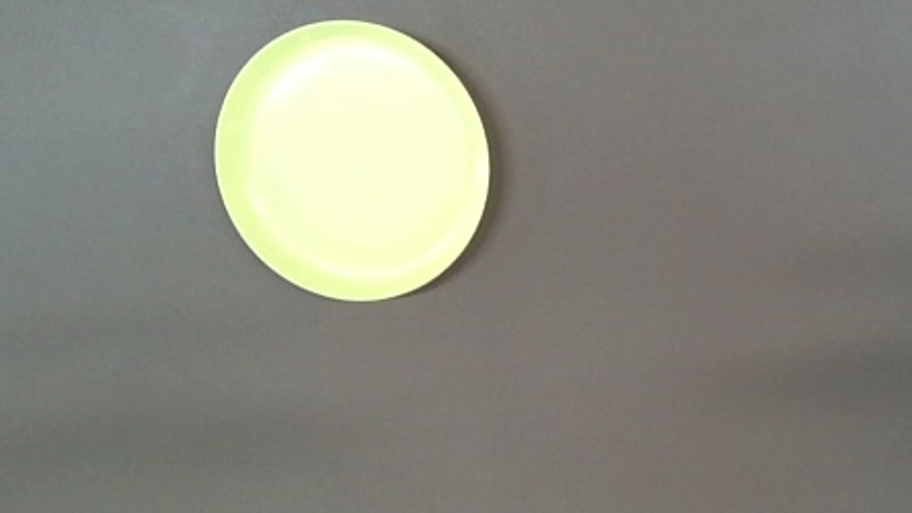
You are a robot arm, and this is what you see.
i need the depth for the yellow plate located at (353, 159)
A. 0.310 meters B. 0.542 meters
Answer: B
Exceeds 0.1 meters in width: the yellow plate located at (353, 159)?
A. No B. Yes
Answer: B
